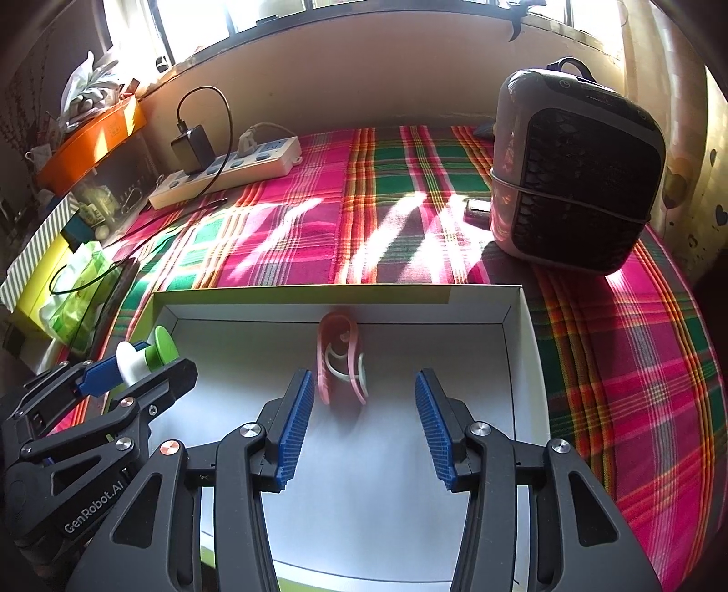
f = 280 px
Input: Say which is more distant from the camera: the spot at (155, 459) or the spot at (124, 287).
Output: I think the spot at (124, 287).
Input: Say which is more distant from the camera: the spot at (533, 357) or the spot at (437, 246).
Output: I think the spot at (437, 246).
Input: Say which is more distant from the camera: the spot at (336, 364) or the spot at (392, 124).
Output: I think the spot at (392, 124).
